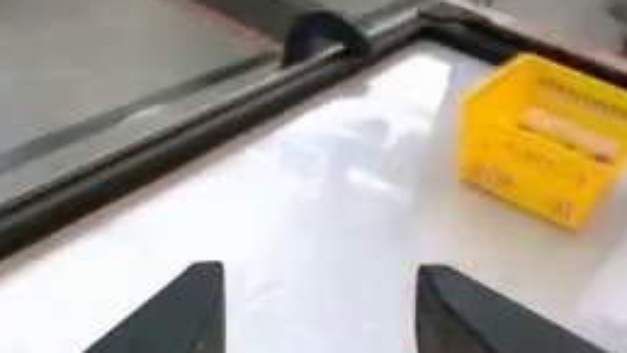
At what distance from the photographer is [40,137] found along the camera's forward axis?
2.047m

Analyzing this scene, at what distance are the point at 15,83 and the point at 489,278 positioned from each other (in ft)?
6.843

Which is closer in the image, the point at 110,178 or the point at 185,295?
the point at 185,295

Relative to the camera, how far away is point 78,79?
7.817 ft

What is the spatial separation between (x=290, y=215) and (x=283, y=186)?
0.103ft

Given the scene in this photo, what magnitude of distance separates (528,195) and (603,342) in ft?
0.411

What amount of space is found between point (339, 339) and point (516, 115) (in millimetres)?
317

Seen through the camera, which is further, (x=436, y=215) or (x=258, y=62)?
(x=258, y=62)

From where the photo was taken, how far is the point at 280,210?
0.473 meters

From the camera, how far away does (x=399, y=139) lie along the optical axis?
588mm

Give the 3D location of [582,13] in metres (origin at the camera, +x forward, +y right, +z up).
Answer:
(3.543, 1.173, 0.718)

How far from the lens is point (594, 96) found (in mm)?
626

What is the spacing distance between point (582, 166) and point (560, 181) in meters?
0.018

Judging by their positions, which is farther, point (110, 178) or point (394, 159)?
point (394, 159)

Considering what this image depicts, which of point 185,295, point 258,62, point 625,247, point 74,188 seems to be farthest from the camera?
point 258,62

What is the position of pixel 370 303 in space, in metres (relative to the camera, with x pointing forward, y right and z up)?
(0.418, 0.029, -0.066)

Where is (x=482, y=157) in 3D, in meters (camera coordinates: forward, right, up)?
(0.539, 0.112, 0.013)

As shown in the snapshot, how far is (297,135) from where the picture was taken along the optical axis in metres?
0.561

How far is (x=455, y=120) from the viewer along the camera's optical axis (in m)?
0.640

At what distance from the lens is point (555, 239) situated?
1.694ft

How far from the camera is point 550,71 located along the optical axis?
63.8 centimetres

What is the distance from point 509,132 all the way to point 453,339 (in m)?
0.444

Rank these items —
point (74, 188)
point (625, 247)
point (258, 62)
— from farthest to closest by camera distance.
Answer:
point (258, 62) > point (625, 247) > point (74, 188)
